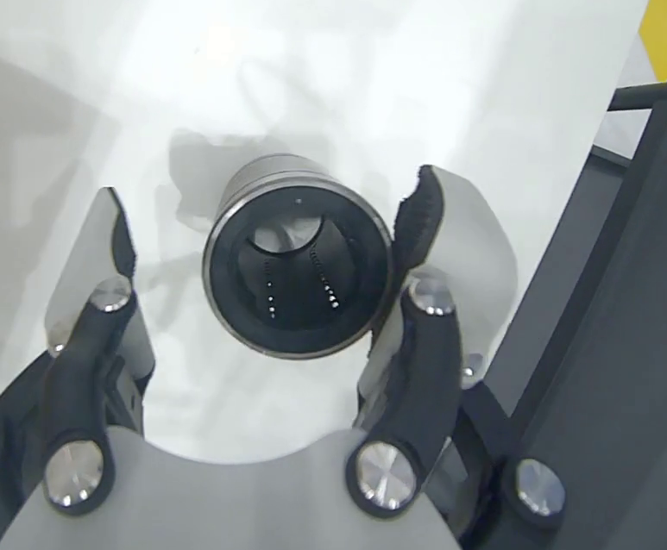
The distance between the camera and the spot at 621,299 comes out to 19.0 in.
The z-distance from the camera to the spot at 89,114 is 5.9 in.
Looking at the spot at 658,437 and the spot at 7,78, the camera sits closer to the spot at 7,78.
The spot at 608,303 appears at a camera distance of 18.9 in.
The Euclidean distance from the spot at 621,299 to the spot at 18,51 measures 22.1 in.
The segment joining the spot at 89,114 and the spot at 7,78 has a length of 1.5 in.
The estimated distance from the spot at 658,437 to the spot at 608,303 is 6.8 in.
